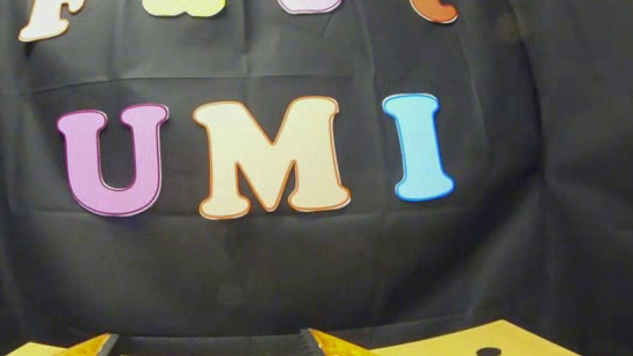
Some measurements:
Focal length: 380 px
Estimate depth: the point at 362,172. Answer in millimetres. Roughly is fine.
The point at 362,172 sits about 927 mm away.
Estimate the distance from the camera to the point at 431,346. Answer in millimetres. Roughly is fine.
I'd say 743 mm.
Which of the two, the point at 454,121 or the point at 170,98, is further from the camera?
It's the point at 454,121.
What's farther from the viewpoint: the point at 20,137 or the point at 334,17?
The point at 334,17 is further.
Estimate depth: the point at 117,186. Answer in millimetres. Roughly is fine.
That's 804 mm.
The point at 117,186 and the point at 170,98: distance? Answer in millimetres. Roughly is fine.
Around 276 mm, point to point.
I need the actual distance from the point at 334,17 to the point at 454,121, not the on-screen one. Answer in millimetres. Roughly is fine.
They're about 451 mm apart.
